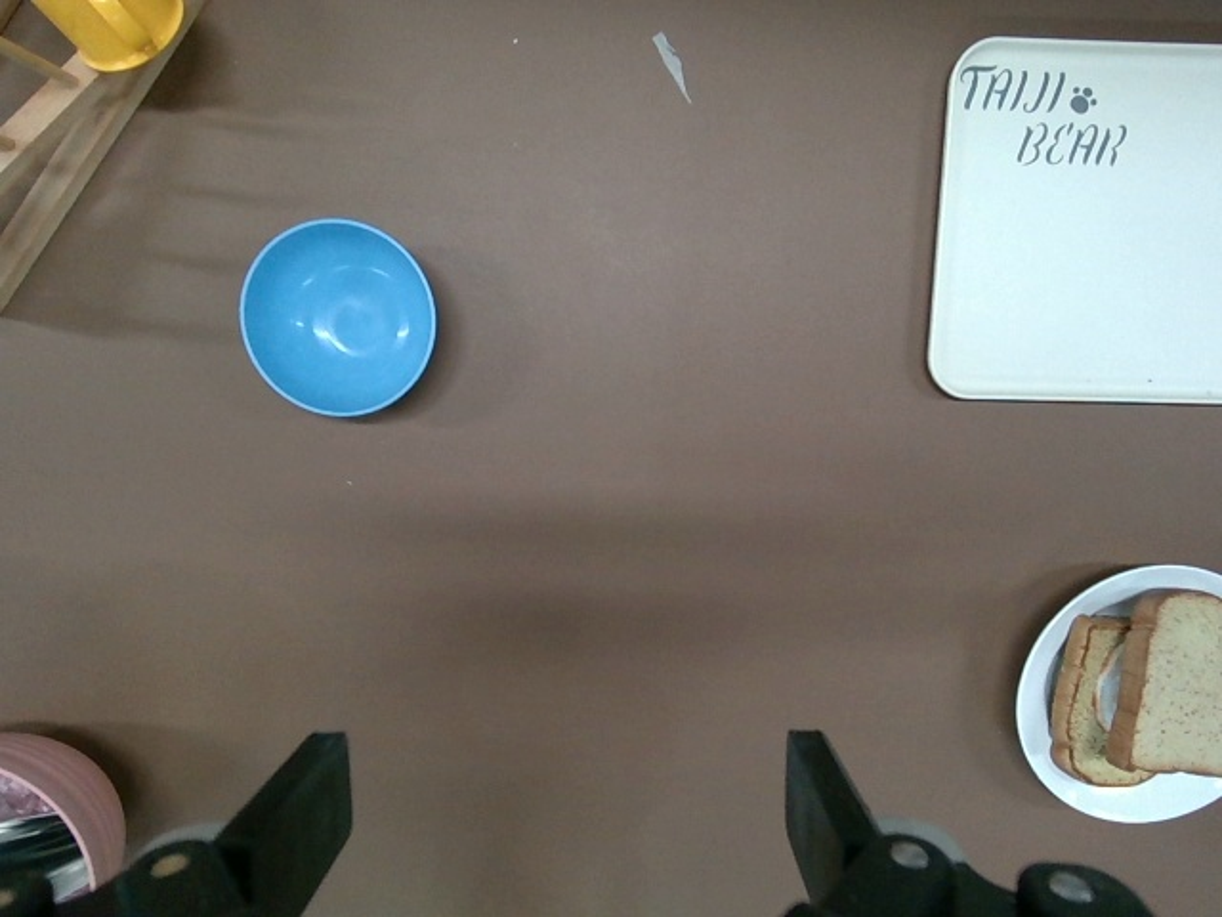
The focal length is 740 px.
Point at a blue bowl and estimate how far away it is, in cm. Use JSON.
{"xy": [337, 300], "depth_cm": 54.2}
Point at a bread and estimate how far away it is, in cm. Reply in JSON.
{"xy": [1169, 711], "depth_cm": 55.4}
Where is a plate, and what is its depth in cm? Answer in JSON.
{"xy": [1165, 797], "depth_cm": 60.9}
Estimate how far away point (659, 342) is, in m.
0.569
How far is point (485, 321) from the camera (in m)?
0.563
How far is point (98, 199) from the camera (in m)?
0.541
